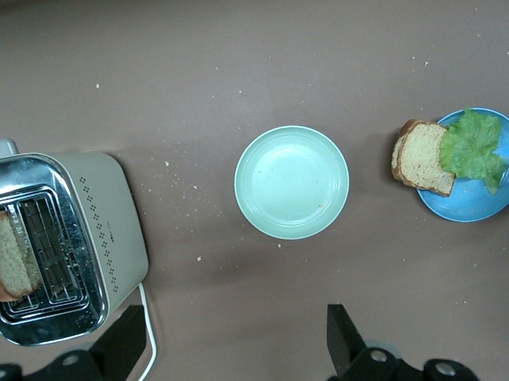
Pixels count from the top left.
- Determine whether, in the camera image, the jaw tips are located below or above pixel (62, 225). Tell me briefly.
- The jaw tips appear below pixel (62, 225) in the camera image.
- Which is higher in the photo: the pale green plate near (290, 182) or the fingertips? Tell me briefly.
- The pale green plate near (290, 182) is higher in the photo.
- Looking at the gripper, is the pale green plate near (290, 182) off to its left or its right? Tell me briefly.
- I'd say right.
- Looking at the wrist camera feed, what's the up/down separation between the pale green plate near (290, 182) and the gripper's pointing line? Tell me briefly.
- Should be 4.9 cm up.
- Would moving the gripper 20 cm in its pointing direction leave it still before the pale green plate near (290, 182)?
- yep
